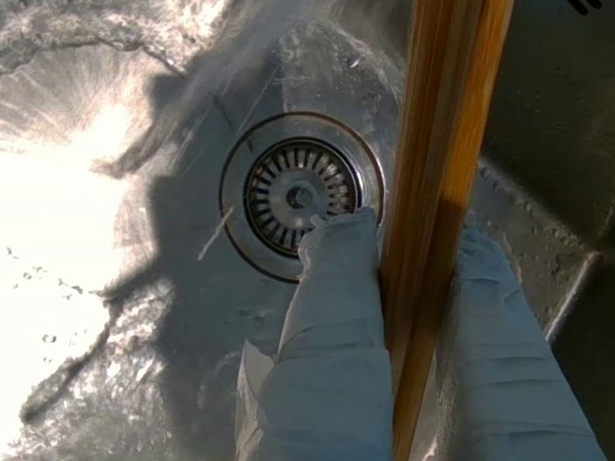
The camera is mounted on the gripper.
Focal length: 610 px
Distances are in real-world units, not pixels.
### how far away is the spot at pixel x=147, y=26 from the spot at pixel x=84, y=253
Answer in a sentence.
As the crow flies, the spot at pixel x=84, y=253 to the spot at pixel x=147, y=26 is 14.9 centimetres.

### is the camera less than 90 centimetres away from the spot at pixel x=530, y=93
Yep

### Roughly how far is the spot at pixel x=151, y=362 from the spot at pixel x=295, y=180 in the actual scene? Answer in a sentence.
The Euclidean distance from the spot at pixel x=151, y=362 to the spot at pixel x=295, y=180 measures 15.7 centimetres.

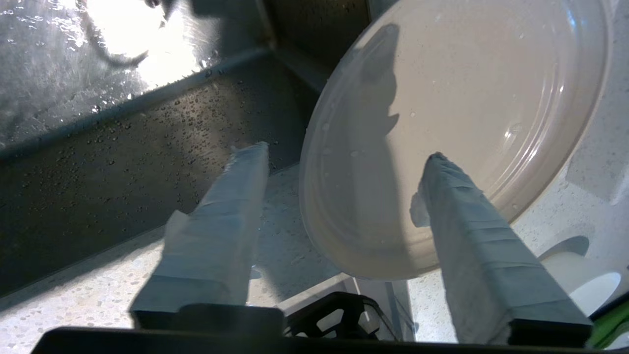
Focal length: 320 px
### how far away is the spot at pixel x=328, y=320 from the spot at pixel x=272, y=58
Answer in a sentence.
As the crow flies, the spot at pixel x=272, y=58 to the spot at pixel x=328, y=320 is 29.5 centimetres.

### is the camera less than 63 centimetres away from the spot at pixel x=272, y=58
Yep

### Roughly how far is the spot at pixel x=293, y=31 from the spot at pixel x=287, y=298 in the actual scene? Answer in a sentence.
The Euclidean distance from the spot at pixel x=293, y=31 to the spot at pixel x=287, y=298 measures 25.1 centimetres.

